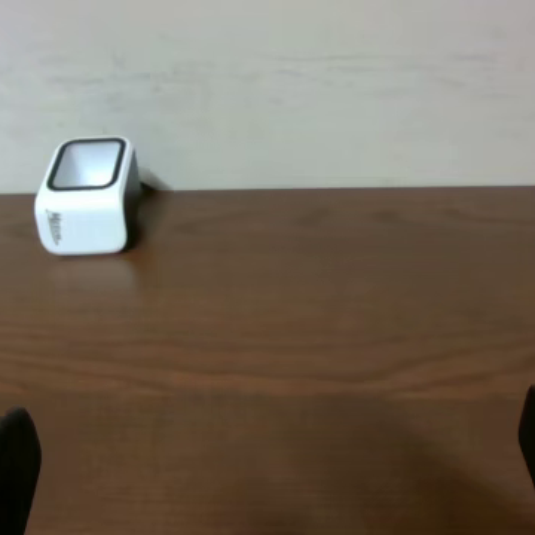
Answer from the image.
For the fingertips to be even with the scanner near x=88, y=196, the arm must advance 14.6 inches.
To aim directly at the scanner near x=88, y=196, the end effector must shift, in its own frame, down.
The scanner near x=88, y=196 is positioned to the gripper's left.
